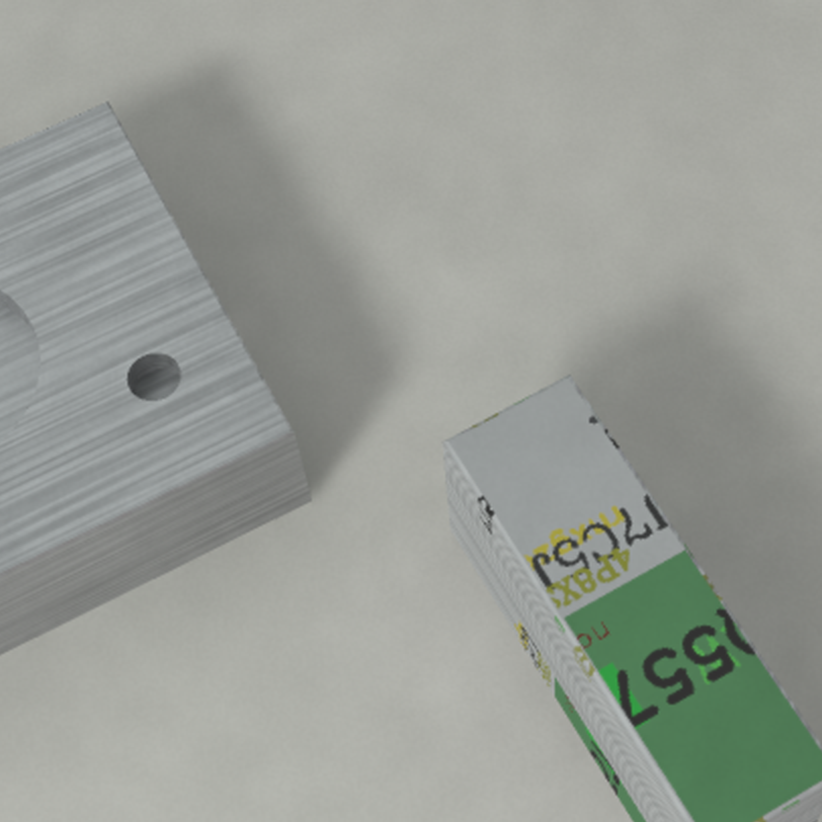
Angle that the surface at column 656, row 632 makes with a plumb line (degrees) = 90
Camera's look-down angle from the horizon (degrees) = 63
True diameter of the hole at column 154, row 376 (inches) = 0.4
